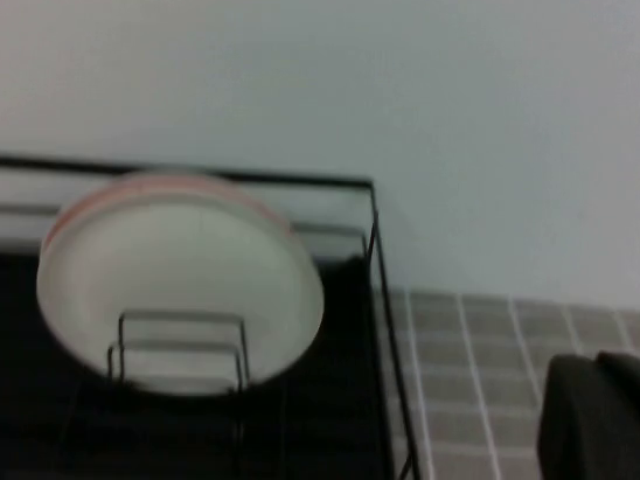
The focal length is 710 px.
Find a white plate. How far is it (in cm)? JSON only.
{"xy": [175, 245], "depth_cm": 45.5}
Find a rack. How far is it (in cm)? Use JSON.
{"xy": [373, 258], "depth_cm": 62.3}
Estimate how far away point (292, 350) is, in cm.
49.3
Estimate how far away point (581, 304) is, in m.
0.656
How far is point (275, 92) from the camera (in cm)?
51.8
